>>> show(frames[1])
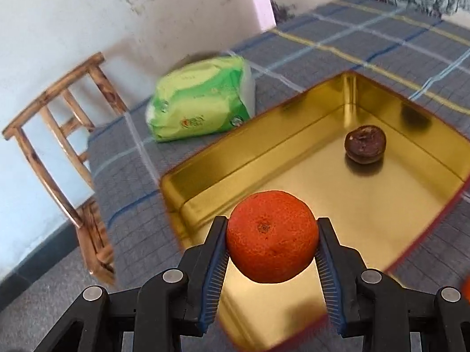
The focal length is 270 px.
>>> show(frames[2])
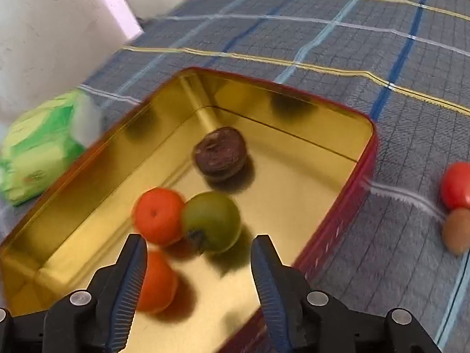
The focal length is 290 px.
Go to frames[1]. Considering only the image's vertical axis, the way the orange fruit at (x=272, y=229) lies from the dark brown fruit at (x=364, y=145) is down.
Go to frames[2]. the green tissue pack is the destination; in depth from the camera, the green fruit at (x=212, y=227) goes farther
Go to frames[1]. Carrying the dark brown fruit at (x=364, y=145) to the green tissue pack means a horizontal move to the left in the frame.
